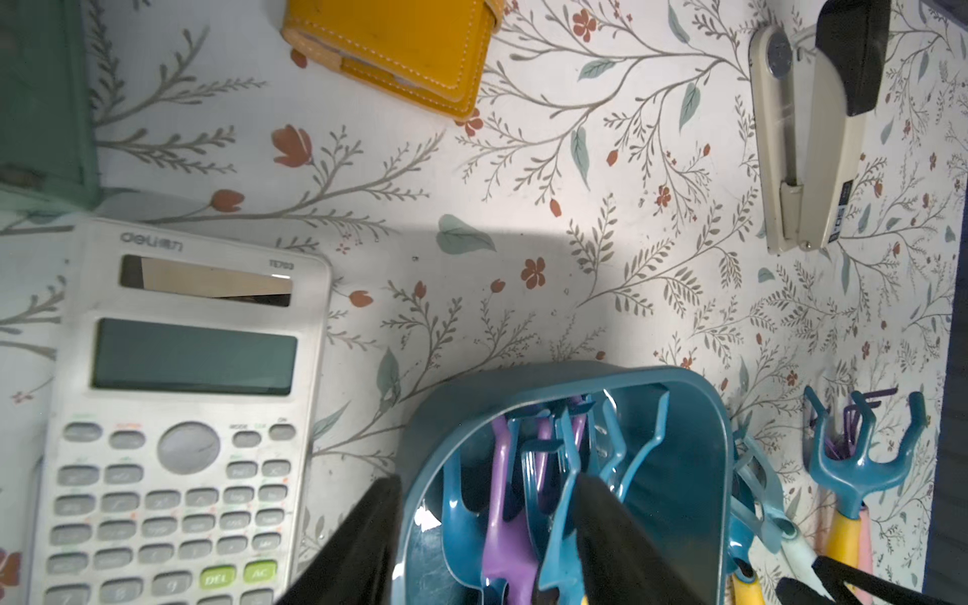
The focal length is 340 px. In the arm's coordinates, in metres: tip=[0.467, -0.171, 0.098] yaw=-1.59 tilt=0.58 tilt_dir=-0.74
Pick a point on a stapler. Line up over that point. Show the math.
Stapler: at (804, 202)
Going straight down, the gripper lands at: (420, 405)
Offset right in the picture ≈ 0.271 m
Offset up in the picture ≈ 0.109 m
Picture right, in the arm's axes = (cos(yaw), sin(yaw)) = (cos(-1.59), sin(-1.59)) = (-0.019, -1.000)
Picture up, in the arm's axes = (-sin(yaw), cos(yaw)) = (1.000, -0.019)
Move = offset right × picture right + offset up × picture up = 0.271 × (-0.019, -1.000) + 0.109 × (1.000, -0.019) = (0.104, -0.273) m
Goal = tip + move = (0.467, -0.171) + (0.104, -0.273) = (0.571, -0.444) m
Length of the move = √(0.104² + (-0.273)²) = 0.292 m
Lined up already (within 0.02 m)? 0.292 ≥ 0.02, so no
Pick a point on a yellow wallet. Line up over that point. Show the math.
Yellow wallet: at (411, 47)
Going straight down, the gripper lands at: (420, 405)
Offset right in the picture ≈ -0.007 m
Offset up in the picture ≈ 0.145 m
Picture right, in the arm's axes = (cos(yaw), sin(yaw)) = (cos(-1.59), sin(-1.59)) = (-0.019, -1.000)
Picture up, in the arm's axes = (-sin(yaw), cos(yaw)) = (1.000, -0.019)
Move = offset right × picture right + offset up × picture up = -0.007 × (-0.019, -1.000) + 0.145 × (1.000, -0.019) = (0.145, 0.004) m
Goal = tip + move = (0.467, -0.171) + (0.145, 0.004) = (0.612, -0.167) m
Length of the move = √(0.145² + 0.004²) = 0.145 m
Lined up already (within 0.02 m)? 0.145 ≥ 0.02, so no
